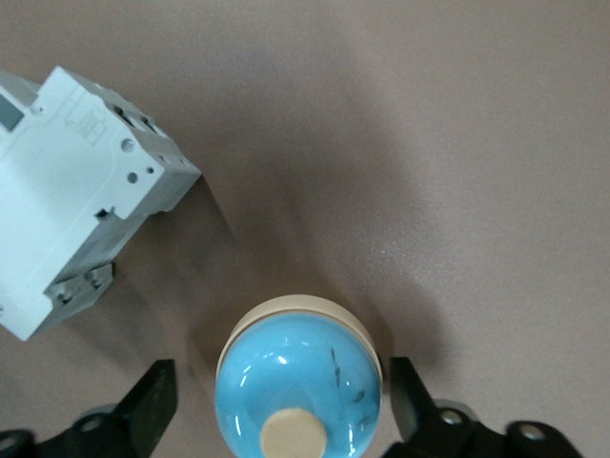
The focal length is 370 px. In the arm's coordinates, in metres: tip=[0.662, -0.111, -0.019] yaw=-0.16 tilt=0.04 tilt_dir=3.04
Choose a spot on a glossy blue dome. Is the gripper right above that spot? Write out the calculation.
Glossy blue dome: at (293, 360)
Where the gripper would land: (282, 364)
Error right in the picture ≈ 0.008 m
Error up in the picture ≈ 0.025 m
Picture right, in the arm's axes = (cos(yaw), sin(yaw)) = (cos(-0.16), sin(-0.16)) = (0.987, -0.159)
Picture up, in the arm's axes = (-sin(yaw), cos(yaw)) = (0.159, 0.987)
Move = error right · picture right + error up · picture up = 0.008 · (0.987, -0.159) + 0.025 · (0.159, 0.987) = (0.012, 0.023) m
Goal = tip + move = (0.662, -0.111) + (0.012, 0.023) = (0.674, -0.088) m
Distance to move = √(0.012² + 0.023²) = 0.026 m
Lined up (within 0.02 m)? 0.026 ≥ 0.02, so no
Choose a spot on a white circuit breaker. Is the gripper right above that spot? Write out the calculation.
White circuit breaker: at (90, 166)
Where the gripper would land: (282, 364)
Error right in the picture ≈ -0.051 m
Error up in the picture ≈ 0.085 m
Picture right, in the arm's axes = (cos(yaw), sin(yaw)) = (cos(-0.16), sin(-0.16)) = (0.987, -0.159)
Picture up, in the arm's axes = (-sin(yaw), cos(yaw)) = (0.159, 0.987)
Move = error right · picture right + error up · picture up = -0.051 · (0.987, -0.159) + 0.085 · (0.159, 0.987) = (-0.037, 0.092) m
Goal = tip + move = (0.662, -0.111) + (-0.037, 0.092) = (0.625, -0.019) m
Distance to move = √((-0.037)² + 0.092²) = 0.099 m
Lined up (within 0.02 m)? 0.099 ≥ 0.02, so no
